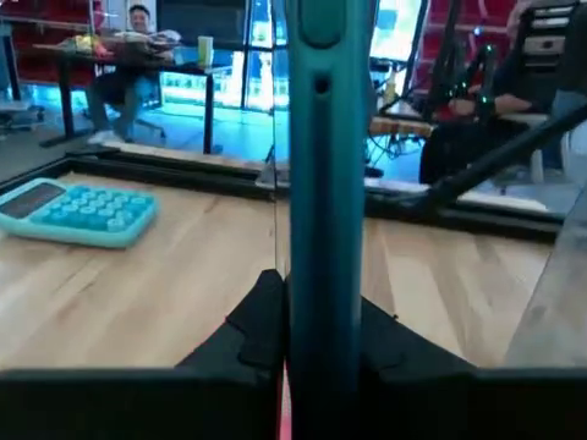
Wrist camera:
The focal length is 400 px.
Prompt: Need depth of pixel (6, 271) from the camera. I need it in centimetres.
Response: 33.6 centimetres.

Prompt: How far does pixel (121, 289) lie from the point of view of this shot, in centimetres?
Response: 33.6 centimetres.

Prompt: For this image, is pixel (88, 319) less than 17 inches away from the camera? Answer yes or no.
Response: Yes.

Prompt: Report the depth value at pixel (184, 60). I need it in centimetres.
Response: 344.2 centimetres.

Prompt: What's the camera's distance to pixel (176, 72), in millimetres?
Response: 3376 millimetres.

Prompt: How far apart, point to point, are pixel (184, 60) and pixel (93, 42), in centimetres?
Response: 79.5 centimetres.

